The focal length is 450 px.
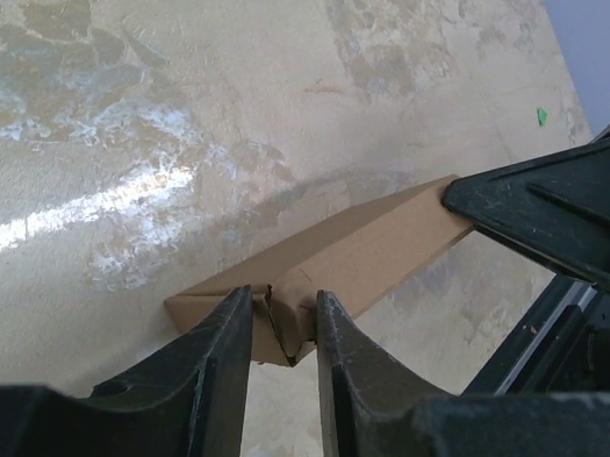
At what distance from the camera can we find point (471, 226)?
8.25 inches

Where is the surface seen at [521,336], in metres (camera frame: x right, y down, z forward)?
(0.187, 0.093, 0.388)

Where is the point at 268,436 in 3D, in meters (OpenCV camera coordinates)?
(-0.018, 0.105, 0.228)

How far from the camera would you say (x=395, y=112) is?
0.333 m

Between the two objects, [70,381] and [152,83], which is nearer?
[70,381]

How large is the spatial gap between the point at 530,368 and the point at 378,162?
23.1 centimetres

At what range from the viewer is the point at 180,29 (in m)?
0.238

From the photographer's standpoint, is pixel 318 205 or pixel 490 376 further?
pixel 490 376

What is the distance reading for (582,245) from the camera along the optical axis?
0.188 metres

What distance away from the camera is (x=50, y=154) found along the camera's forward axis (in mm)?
190

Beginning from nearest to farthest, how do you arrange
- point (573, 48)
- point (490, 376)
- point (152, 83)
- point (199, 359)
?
point (199, 359)
point (152, 83)
point (490, 376)
point (573, 48)

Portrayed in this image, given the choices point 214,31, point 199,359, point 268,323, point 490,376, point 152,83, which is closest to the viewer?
point 199,359

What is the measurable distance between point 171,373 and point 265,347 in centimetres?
7.5

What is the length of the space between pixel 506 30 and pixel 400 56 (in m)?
0.198

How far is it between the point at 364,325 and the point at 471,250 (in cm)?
13.4

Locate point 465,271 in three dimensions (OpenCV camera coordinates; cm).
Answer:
(12.5, 3.3, 35.1)

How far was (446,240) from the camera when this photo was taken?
0.195 m

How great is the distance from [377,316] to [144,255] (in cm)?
15.0

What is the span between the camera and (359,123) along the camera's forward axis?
1.011 ft

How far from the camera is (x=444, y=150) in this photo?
36.3 cm

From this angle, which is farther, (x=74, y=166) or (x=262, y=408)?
(x=262, y=408)

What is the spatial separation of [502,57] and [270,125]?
314 mm

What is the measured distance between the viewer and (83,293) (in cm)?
18.8
